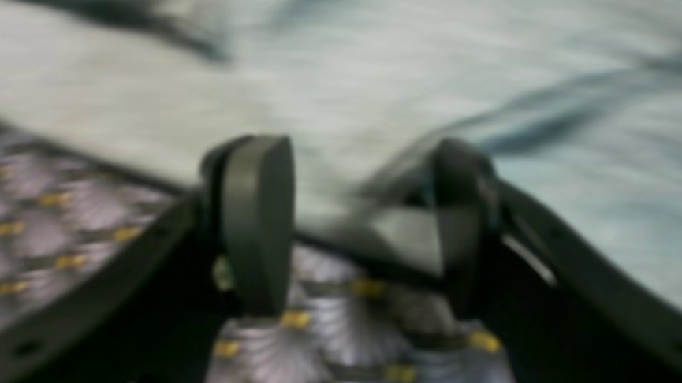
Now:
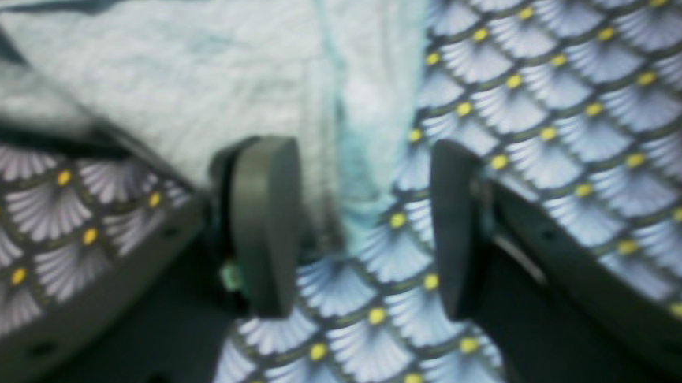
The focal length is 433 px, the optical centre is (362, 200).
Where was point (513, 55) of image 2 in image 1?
out of view
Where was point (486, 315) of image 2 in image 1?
on the gripper
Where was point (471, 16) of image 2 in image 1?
out of view
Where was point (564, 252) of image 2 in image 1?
on the gripper
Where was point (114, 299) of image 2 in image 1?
on the gripper
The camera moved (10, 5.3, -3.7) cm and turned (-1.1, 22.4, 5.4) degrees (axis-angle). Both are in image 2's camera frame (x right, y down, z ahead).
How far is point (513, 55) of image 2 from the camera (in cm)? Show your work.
Same point in image 1: out of view, so can't triangulate
Depth ≈ 20.4 cm
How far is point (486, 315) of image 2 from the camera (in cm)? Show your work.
Same point in image 1: it moves with the camera, so can't triangulate
Depth ≈ 9.1 cm
